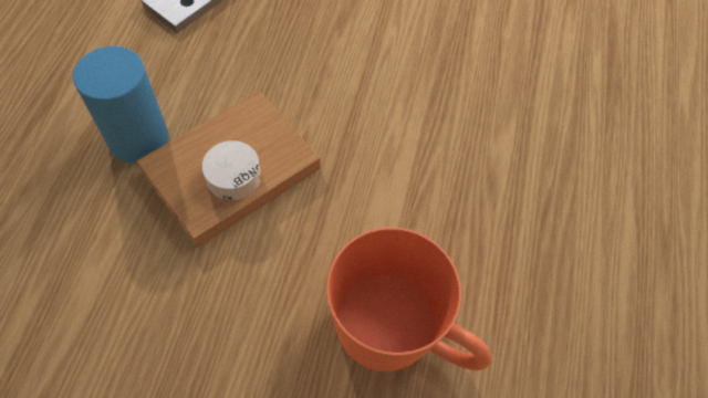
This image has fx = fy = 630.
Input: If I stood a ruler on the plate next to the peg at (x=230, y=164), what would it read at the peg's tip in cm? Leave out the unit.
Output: 2
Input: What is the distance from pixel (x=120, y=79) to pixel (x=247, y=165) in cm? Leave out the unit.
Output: 11
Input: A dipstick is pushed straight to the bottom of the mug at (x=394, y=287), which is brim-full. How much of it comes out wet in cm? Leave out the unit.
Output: 6
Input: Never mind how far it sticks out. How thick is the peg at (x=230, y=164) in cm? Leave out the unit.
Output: 4
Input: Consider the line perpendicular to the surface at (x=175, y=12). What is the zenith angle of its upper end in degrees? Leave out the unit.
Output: 0
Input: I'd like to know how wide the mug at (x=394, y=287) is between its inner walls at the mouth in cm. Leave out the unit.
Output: 8
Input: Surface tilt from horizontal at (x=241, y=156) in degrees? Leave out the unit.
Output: 0
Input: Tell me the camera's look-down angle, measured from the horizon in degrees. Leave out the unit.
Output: 61
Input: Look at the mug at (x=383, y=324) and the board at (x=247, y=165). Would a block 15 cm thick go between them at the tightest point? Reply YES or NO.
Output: NO
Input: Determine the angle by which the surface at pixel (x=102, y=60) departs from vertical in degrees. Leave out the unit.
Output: 90
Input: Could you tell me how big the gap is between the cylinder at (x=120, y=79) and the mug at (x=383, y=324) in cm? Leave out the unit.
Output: 19
